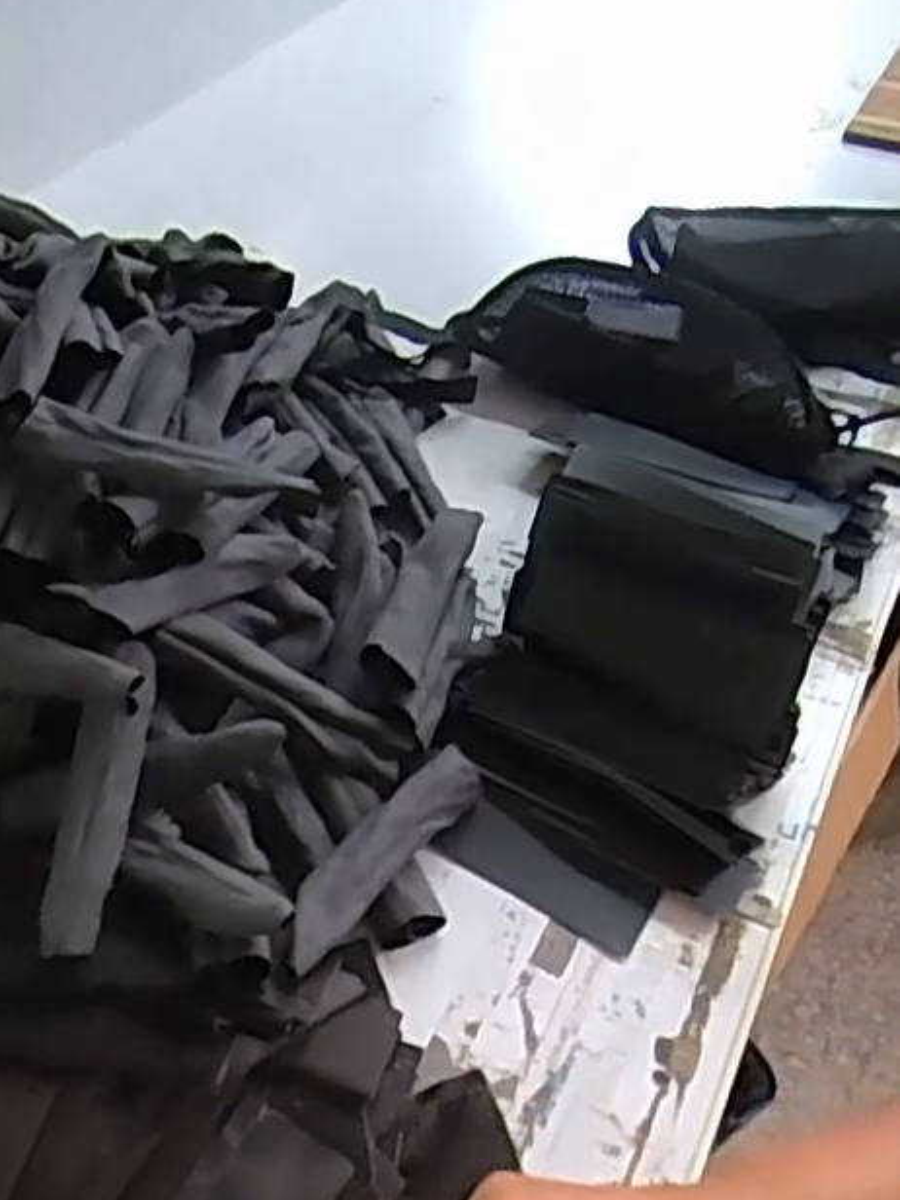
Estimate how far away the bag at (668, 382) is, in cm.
84.3
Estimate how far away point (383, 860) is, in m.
0.55
